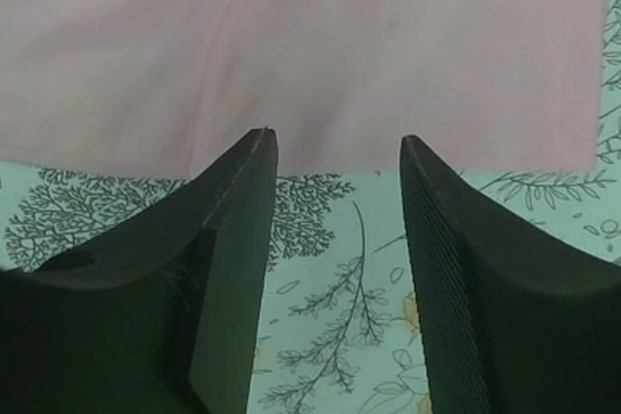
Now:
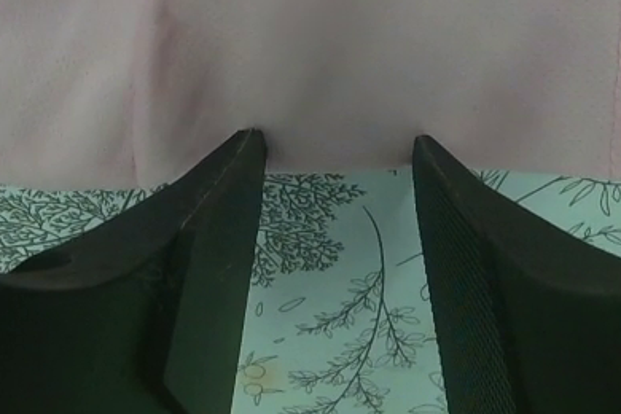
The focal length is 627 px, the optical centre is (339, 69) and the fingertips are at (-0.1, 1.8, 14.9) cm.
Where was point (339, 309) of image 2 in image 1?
[326, 291]
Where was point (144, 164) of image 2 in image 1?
[197, 157]
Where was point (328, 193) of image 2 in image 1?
[327, 189]
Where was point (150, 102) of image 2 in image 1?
[213, 107]
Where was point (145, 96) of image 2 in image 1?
[210, 103]
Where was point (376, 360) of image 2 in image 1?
[351, 339]
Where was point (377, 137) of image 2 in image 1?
[374, 143]
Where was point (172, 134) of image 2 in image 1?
[226, 133]
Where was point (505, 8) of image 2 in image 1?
[464, 50]
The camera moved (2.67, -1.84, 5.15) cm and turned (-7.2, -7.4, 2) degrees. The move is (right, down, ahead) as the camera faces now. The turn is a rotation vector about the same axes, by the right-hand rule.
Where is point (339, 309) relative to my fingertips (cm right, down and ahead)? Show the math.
Match in image 1: (326, 291)
Lens distortion: small
Without the rotation = (326, 291) rotated by (7.2, 7.4, -2) degrees = (413, 206)
Disparity in y = 206 - 309 = -103 px
Pixels from centre = 206 - 69 = 137 px
Depth = (focal length * move down - pixels from centre * move ahead) / disparity = (627 * (-1.84) - 137 * 5.15) / (-103) = (-1153.68 - 705.55) / (-103) = -1859.23 / (-103) = 18.1 cm
Right of the camera = (x - centre x) * depth / focal length = (339 - 339) * 18.1 / 627 = 0.0 cm
Down from the camera = (y - centre y) * depth / focal length = (309 - 69) * 18.1 / 627 = 6.9 cm
From the fingertips = (right, down, depth) - fingertips = (0.0, 6.9, 18.1) - (-0.1, 1.8, 14.9) = (0.1, 5.1, 3.2) cm
Between the fingers? no
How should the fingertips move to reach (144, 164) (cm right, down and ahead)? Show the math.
Match in image 1: (197, 157)
Lens distortion: small
Without the rotation = (197, 157) rotated by (7.2, 7.4, -2) degrees = (283, 80)
Disparity in x = 283 - 144 = 139 px
Pixels from centre = 283 - 339 = -56 px
Depth = (focal length * move right - pixels from centre * move ahead) / disparity = (627 * 2.67 - (-56) * 5.15) / 139 = (1674.09 - (-288.4)) / 139 = 1962.49 / 139 = 14.1 cm
Right of the camera = (x - centre x) * depth / focal length = (144 - 339) * 14.1 / 627 = -4.4 cm
Down from the camera = (y - centre y) * depth / focal length = (164 - 69) * 14.1 / 627 = 2.1 cm
From the fingertips = (right, down, depth) - fingertips = (-4.4, 2.1, 14.1) - (-0.1, 1.8, 14.9) = (-4.3, 0.3, -0.8) cm
Between the fingers? maybe
